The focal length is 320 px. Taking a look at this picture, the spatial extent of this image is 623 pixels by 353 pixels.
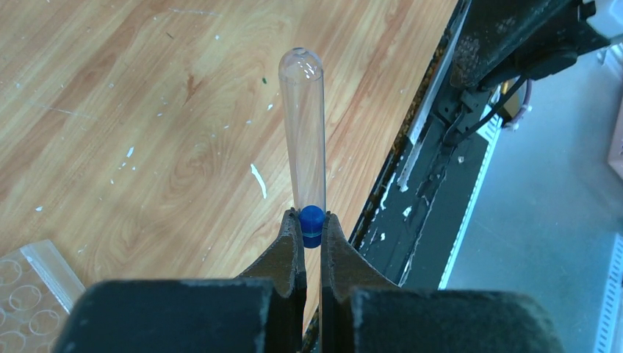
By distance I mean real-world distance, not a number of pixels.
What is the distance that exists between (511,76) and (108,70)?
41.8cm

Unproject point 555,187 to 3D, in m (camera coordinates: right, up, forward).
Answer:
(0.373, -0.013, 0.491)

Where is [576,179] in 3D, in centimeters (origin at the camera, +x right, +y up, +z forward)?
(42.8, 0.0, 51.9)

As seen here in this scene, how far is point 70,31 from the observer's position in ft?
0.785

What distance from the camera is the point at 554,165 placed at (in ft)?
1.626

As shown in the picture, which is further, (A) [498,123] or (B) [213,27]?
(A) [498,123]

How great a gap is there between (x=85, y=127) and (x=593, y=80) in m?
0.769

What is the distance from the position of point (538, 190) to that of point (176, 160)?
0.495 m

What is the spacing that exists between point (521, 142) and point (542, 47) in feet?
0.600

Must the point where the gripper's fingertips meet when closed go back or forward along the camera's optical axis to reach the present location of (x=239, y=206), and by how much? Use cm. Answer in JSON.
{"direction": "forward", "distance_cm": 13.4}

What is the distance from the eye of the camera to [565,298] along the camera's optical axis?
47.9 cm

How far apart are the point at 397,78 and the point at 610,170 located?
48.2 cm

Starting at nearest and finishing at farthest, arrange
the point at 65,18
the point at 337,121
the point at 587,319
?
the point at 65,18
the point at 337,121
the point at 587,319

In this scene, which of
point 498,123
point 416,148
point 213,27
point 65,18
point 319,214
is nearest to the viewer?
point 319,214

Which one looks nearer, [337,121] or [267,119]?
[267,119]

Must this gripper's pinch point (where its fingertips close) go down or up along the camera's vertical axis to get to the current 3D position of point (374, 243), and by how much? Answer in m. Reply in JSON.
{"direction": "down", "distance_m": 0.051}

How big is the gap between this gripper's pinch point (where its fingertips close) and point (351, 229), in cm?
18.8

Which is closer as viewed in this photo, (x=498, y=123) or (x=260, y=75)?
(x=260, y=75)

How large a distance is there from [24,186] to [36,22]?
0.121 metres

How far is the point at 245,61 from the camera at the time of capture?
296 mm

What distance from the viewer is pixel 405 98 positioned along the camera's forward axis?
14.86 inches

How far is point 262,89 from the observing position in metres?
0.302

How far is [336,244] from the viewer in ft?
0.330

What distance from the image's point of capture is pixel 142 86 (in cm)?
25.8

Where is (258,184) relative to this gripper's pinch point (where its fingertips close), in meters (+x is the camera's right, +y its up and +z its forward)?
(-0.053, 0.013, 0.143)

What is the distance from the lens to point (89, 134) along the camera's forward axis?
23.9 centimetres

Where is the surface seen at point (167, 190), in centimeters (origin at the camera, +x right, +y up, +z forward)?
(-12.3, -0.9, 26.0)
